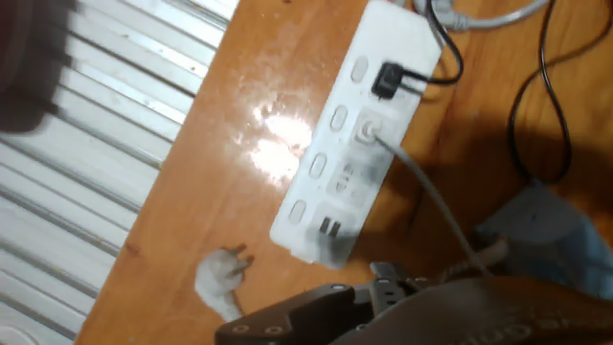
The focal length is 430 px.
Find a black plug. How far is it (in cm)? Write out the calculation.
Pixel: (388, 80)
Endpoints: (380, 97), (397, 63)
Span in pixels = √((397 - 380)² + (97 - 63)²) = 38 px
True span ≈ 3.0 cm
Depth = focal length × true span / span in pixels = 430 × 3.0 / 38 = 33.9 cm
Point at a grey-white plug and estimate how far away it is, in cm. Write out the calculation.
Pixel: (220, 267)
Endpoints: (217, 311), (225, 249)
Span in pixels = √((225 - 217)² + (311 - 249)²) = 63 px
True span ≈ 5.5 cm
Depth = focal length × true span / span in pixels = 430 × 5.5 / 63 = 37.5 cm
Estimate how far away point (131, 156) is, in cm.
39.6
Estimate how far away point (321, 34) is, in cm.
38.1
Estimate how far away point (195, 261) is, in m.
0.398
